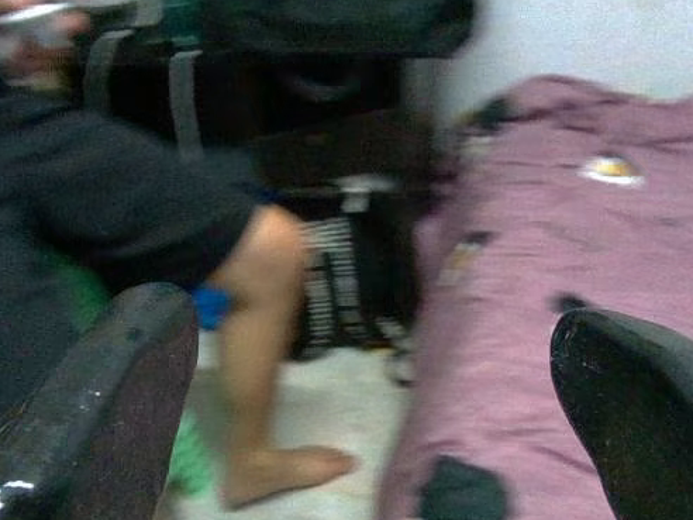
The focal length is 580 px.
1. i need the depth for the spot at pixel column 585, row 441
About 9.2 centimeters.
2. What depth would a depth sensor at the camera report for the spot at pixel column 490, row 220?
About 89.6 centimeters.
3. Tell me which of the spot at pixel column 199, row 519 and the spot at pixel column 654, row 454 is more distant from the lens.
The spot at pixel column 199, row 519.
